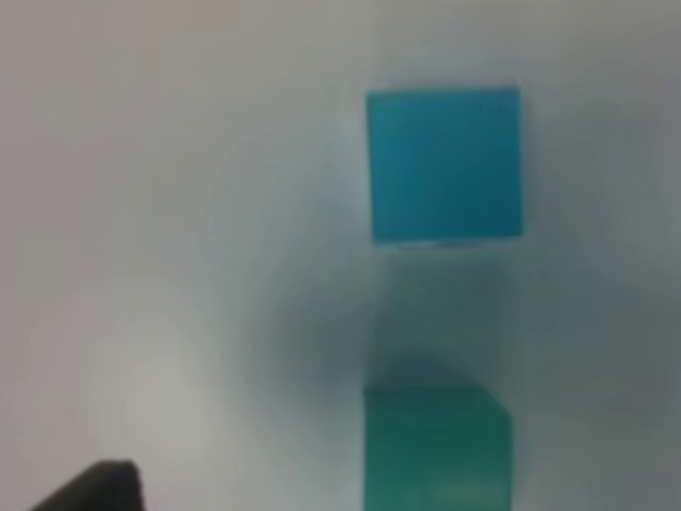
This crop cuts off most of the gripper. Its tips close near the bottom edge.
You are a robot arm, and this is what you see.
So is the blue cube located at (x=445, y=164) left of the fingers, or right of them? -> My answer: right.
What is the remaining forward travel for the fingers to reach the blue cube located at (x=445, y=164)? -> 8.4 centimetres along the approach axis.
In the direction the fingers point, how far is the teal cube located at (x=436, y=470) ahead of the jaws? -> Approx. 5.9 centimetres.
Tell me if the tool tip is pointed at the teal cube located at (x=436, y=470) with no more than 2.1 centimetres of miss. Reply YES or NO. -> NO.
